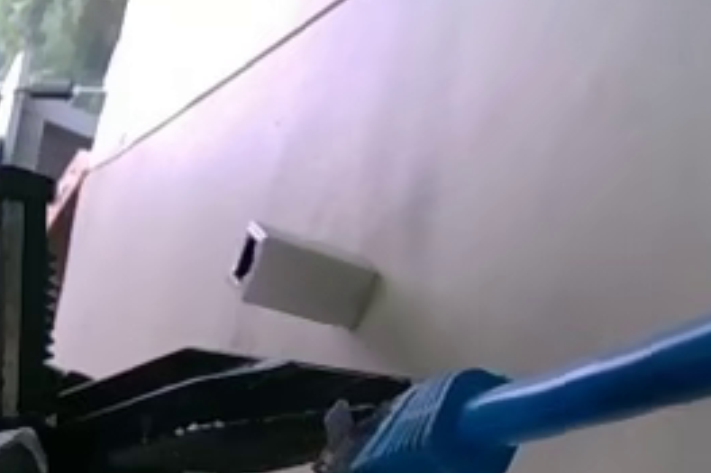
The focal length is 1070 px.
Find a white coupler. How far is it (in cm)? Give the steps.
Position in the image: (306, 279)
Endpoints: (240, 258), (370, 302)
Size in pixels = sqrt((370 - 240)^2 + (302 - 258)^2) = 137 px
Real size ≈ 4.0 cm
Depth = focal length * real size / size in pixels = 1070 * 4.0 / 137 = 31.2 cm
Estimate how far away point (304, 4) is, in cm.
41.0
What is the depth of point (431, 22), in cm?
30.9
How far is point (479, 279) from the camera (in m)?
0.250
